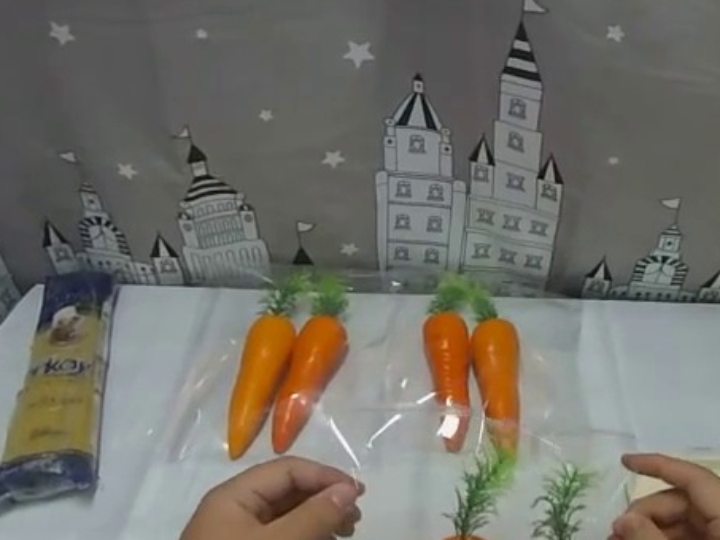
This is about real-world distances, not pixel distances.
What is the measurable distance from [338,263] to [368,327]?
4.59 inches

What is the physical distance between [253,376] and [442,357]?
0.166 meters

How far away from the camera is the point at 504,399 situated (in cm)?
64.8

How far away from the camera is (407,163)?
755mm

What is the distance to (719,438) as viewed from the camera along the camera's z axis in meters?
0.622

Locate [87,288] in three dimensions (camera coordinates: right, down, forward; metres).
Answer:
(-0.263, 0.020, 0.774)

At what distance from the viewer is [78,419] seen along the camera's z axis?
640 mm

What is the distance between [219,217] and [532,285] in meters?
0.334

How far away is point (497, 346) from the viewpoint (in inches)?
26.98

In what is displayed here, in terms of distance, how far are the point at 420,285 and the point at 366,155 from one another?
18.7cm

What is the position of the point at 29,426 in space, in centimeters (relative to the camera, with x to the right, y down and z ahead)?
(-25.7, 13.6, 63.2)

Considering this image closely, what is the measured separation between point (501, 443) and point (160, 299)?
15.15 inches

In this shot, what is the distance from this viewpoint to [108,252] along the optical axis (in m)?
0.814

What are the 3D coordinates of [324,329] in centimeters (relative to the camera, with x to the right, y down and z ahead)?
(-3.2, 6.2, 71.6)

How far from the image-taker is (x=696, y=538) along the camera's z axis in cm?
42.9

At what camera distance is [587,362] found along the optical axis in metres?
0.697

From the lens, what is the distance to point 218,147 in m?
0.726
